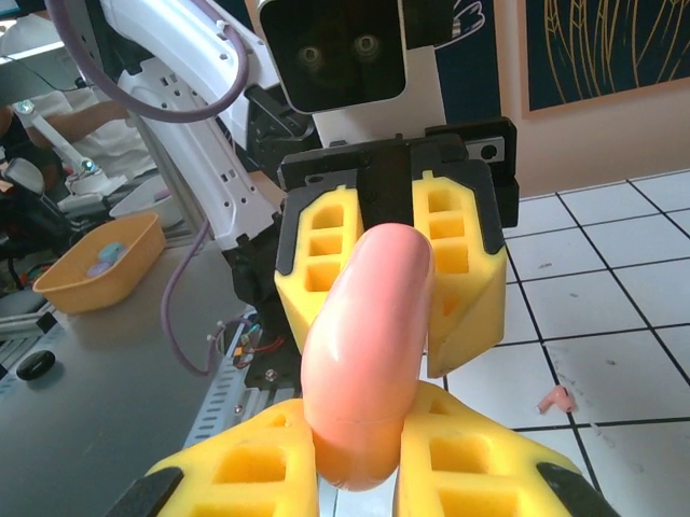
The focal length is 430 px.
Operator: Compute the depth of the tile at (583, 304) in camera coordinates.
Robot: It's about 45.6 centimeters away.
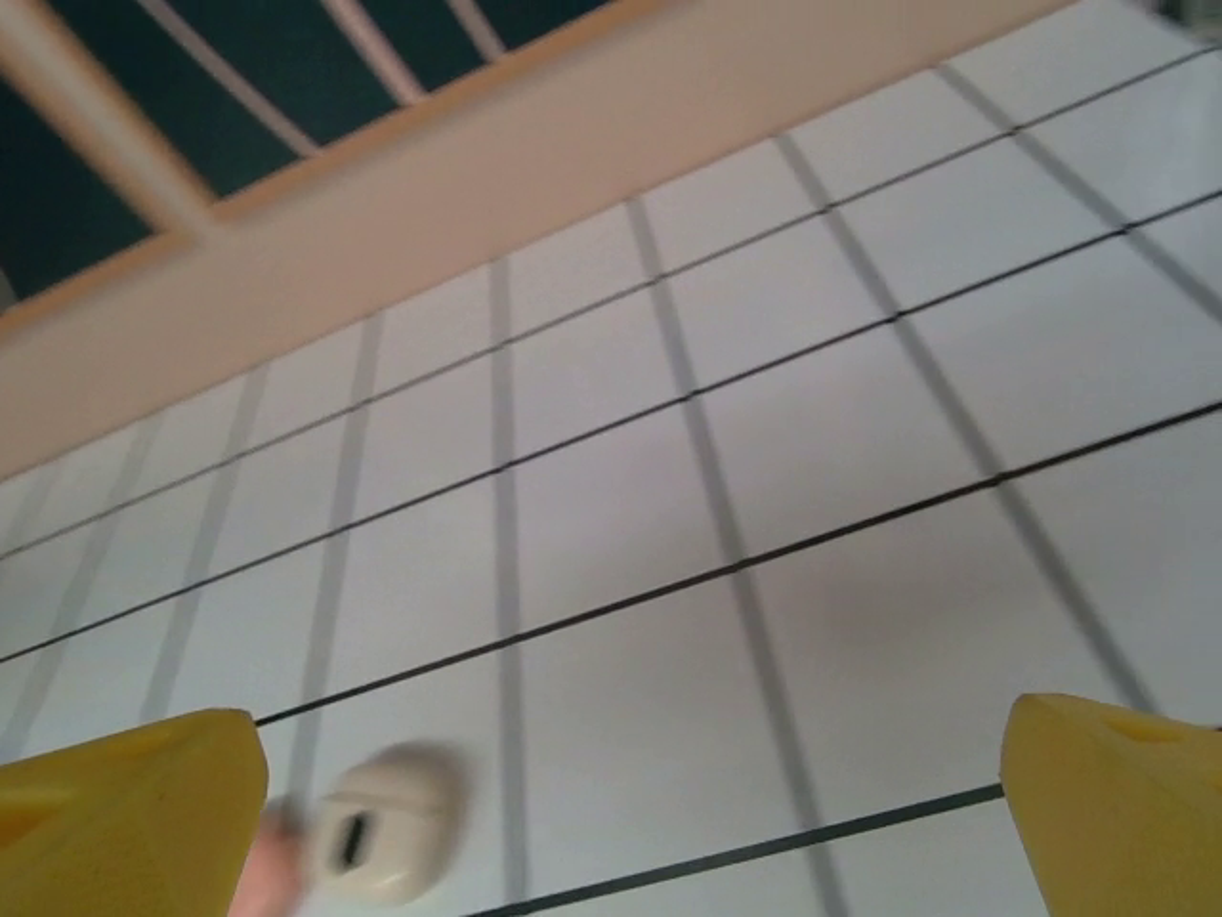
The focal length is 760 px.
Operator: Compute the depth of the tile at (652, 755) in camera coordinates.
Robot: It's about 26.0 centimeters away.
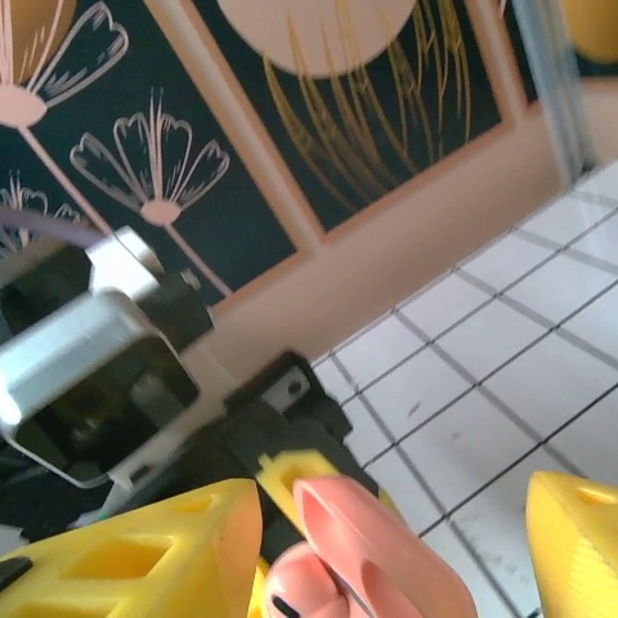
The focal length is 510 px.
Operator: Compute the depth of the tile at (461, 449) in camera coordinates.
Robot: It's about 45.4 centimeters away.
